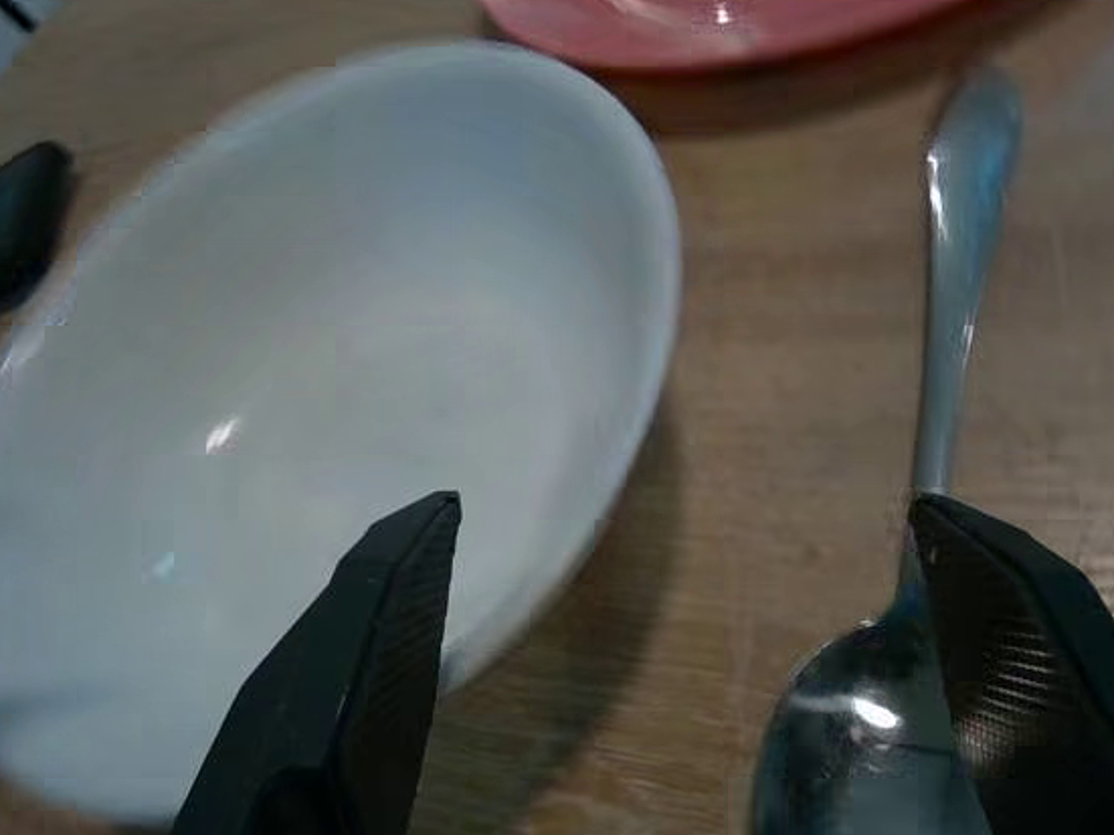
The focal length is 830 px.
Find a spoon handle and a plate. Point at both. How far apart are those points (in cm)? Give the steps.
Spoon handle: at (979, 134), depth ≈ 16.9 cm
Plate: at (395, 290), depth ≈ 19.0 cm
Offset across the image ≈ 12.8 cm
Depth offset = 19.0 − 16.9 = 2.1 cm
Distance = √(offset across the image² + depth offset²) = √(12.8² + 2.1²) = 13.0 cm
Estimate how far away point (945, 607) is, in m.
0.10
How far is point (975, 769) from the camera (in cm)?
8.9
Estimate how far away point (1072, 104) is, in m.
0.17
